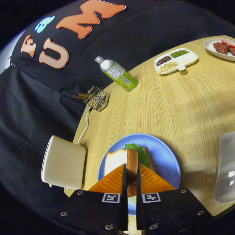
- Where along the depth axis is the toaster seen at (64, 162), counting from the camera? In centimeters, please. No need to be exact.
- Approx. 31 centimeters
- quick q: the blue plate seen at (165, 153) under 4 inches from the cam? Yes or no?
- No
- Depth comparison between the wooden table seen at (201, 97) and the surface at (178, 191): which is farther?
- The wooden table seen at (201, 97)
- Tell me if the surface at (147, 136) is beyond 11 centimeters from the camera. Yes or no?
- Yes
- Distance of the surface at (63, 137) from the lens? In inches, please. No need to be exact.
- Approx. 36 inches
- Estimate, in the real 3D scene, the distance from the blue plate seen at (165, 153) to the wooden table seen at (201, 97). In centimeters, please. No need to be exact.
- Approx. 15 centimeters
